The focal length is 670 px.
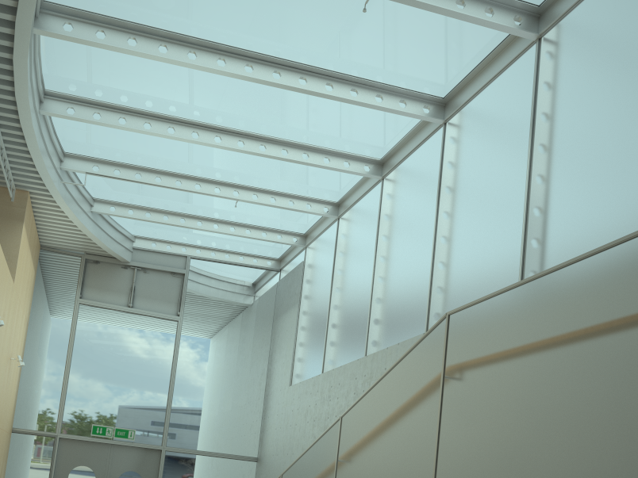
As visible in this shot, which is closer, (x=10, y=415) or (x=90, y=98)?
(x=90, y=98)

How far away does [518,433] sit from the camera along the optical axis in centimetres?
303

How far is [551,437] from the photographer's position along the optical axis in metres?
2.81

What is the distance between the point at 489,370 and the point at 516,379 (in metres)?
0.25

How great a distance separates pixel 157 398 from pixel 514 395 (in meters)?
10.8

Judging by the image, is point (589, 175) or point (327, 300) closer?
point (589, 175)

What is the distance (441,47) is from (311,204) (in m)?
4.33

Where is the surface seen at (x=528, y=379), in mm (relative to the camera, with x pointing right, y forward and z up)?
(970, 3076, -635)

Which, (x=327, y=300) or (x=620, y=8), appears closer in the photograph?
(x=620, y=8)

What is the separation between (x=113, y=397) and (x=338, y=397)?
527 cm

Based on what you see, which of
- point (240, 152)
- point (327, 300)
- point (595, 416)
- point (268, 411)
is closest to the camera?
point (595, 416)

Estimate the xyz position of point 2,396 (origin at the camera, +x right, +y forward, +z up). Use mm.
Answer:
(-4863, 10001, -2354)

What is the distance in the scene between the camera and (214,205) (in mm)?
11982

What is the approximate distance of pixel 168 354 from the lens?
1326cm

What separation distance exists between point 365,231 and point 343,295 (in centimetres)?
101

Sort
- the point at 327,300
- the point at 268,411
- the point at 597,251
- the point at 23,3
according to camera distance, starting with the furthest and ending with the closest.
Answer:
the point at 268,411 > the point at 327,300 > the point at 23,3 > the point at 597,251

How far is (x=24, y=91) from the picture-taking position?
7.62 meters

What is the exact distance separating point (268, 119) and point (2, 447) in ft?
22.7

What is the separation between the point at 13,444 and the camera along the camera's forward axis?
11.8m

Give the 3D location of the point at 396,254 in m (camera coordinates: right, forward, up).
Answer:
(0.99, 8.95, -0.22)

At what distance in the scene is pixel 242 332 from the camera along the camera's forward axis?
13923mm

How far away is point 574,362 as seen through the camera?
2824 millimetres

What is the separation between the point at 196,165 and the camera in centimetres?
1048
